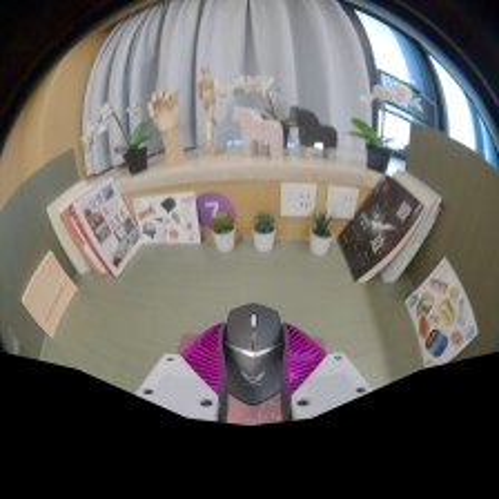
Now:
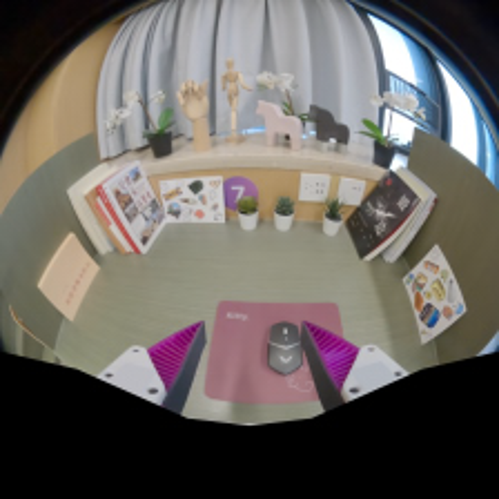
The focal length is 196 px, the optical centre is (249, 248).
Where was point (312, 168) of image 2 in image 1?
[295, 177]
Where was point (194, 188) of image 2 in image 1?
[167, 206]
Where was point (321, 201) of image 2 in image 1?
[307, 215]
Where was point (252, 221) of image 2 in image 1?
[229, 241]
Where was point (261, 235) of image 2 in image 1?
[240, 256]
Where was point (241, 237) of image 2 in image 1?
[218, 258]
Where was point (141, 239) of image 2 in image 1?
[113, 261]
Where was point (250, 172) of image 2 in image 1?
[224, 186]
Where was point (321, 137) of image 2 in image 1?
[305, 141]
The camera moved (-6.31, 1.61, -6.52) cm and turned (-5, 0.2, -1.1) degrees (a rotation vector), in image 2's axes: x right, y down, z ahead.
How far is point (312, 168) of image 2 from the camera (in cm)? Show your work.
Match in image 1: (295, 177)
Lens distortion: too large to triangulate
Depth ≈ 49.2 cm
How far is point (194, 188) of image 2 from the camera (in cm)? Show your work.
Match in image 1: (167, 206)
Lens distortion: too large to triangulate
Depth ≈ 56.1 cm
